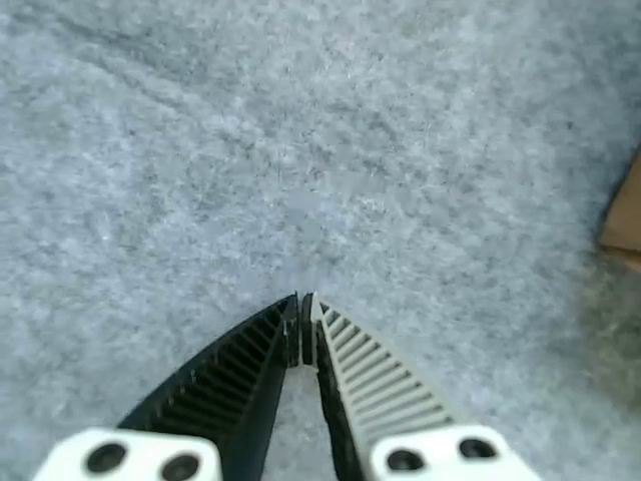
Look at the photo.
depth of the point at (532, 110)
~4.6 inches
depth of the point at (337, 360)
~3.8 inches
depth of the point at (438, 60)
~4.4 inches
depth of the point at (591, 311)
~4.9 inches
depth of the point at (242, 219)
~4.5 inches
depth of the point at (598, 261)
~4.8 inches
